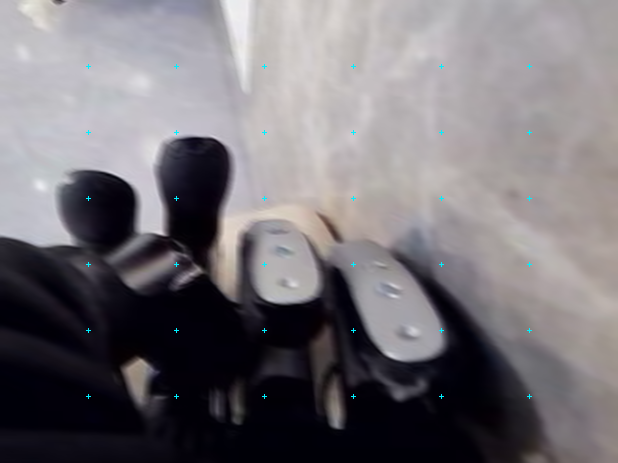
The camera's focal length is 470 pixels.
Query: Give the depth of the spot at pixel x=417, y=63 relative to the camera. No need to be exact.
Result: Depth: 9 centimetres.
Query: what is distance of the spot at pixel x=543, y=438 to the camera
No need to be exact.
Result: Maybe 8 centimetres.
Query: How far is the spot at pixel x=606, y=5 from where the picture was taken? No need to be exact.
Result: I'd say 5 centimetres.
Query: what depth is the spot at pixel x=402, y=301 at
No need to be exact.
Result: Somewhere near 9 centimetres.
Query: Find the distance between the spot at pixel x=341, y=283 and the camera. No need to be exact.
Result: 10 centimetres, roughly.
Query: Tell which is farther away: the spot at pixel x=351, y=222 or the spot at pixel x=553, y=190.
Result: The spot at pixel x=351, y=222 lies farther out.
